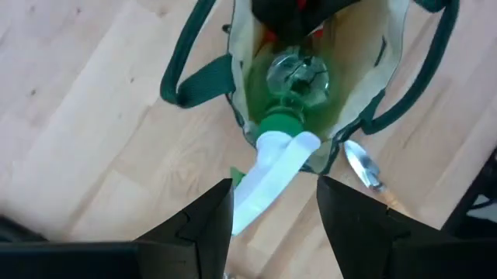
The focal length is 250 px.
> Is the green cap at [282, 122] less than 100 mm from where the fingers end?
Yes
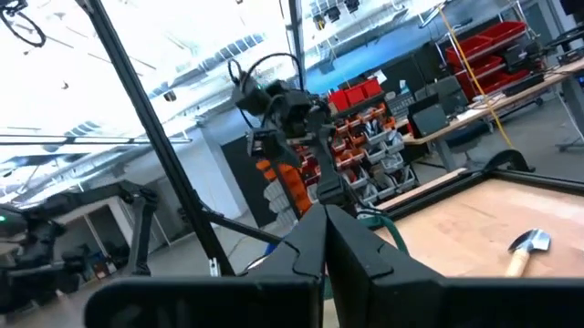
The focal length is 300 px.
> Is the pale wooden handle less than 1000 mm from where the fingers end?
Yes
